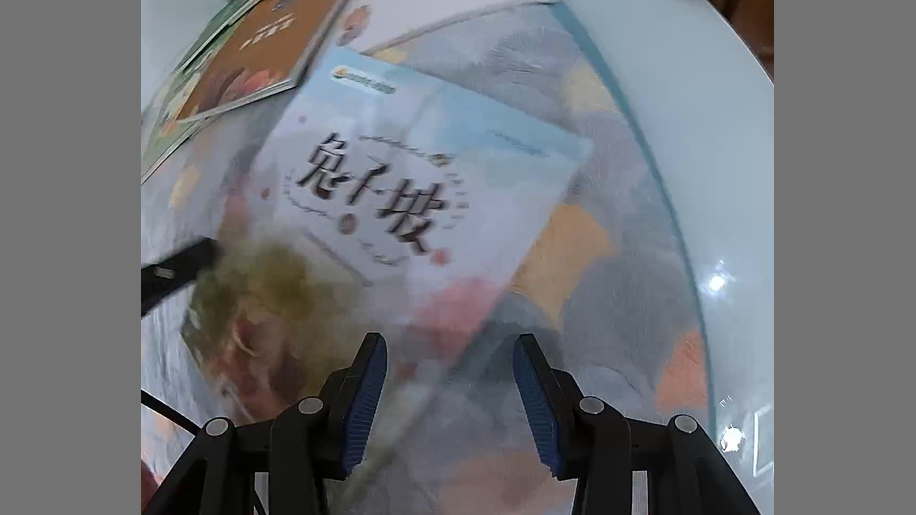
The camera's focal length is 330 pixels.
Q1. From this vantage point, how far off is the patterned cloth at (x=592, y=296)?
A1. 4in.

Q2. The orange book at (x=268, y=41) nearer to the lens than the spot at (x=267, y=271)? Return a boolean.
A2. False

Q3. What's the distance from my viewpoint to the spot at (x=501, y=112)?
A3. 5in.

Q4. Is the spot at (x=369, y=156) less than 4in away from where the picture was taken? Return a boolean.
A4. False

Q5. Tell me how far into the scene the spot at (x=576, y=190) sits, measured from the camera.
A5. 5in.

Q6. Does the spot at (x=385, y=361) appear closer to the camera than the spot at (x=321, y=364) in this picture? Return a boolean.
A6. True

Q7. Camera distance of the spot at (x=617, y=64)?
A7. 5in.

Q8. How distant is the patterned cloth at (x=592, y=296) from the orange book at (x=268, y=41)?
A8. 11in.

